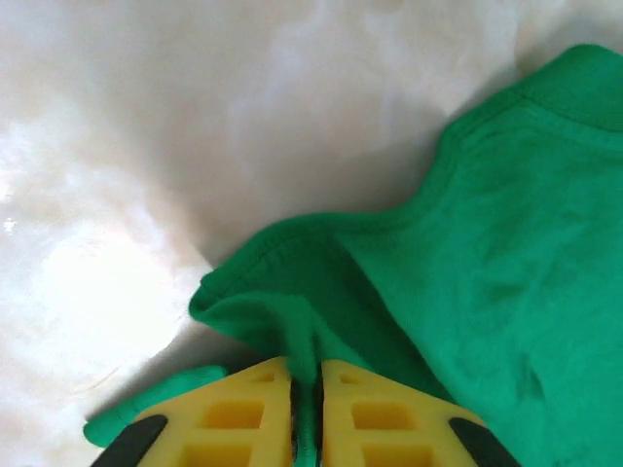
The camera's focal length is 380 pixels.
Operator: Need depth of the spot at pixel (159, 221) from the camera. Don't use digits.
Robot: four inches
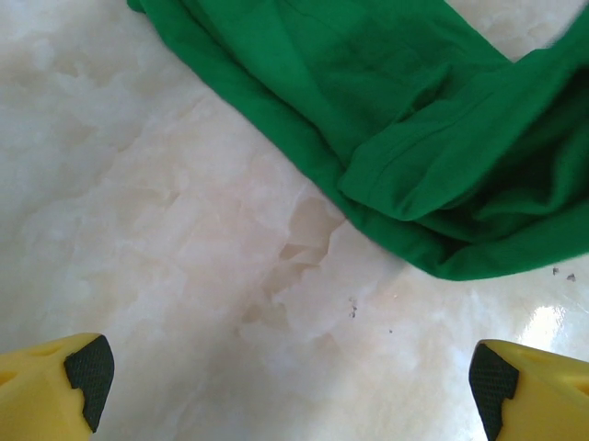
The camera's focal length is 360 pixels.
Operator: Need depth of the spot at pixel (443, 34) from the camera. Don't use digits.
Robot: nine inches
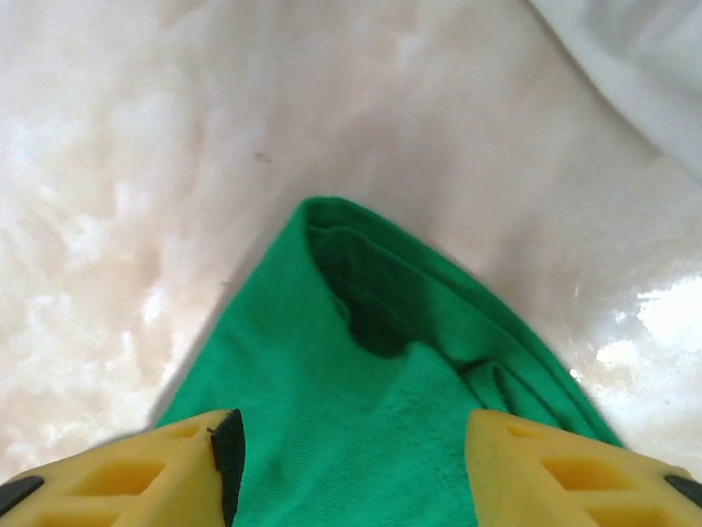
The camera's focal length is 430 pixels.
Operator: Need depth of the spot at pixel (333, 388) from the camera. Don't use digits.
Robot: five inches
